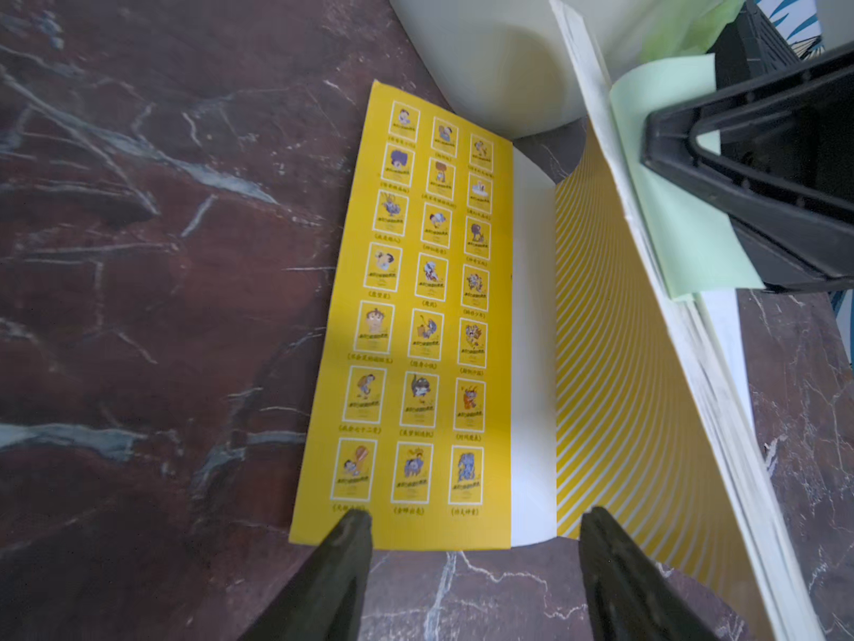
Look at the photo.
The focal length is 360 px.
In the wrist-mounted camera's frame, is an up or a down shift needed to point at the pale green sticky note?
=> up
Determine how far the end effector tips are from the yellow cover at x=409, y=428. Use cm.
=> 6.9 cm
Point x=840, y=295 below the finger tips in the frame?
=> no
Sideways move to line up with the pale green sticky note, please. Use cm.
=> 6.7 cm right
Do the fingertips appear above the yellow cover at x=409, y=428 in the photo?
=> no
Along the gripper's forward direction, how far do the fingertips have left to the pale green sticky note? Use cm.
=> 4.0 cm
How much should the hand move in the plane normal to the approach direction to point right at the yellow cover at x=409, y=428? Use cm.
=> 2.8 cm left, 2.3 cm down
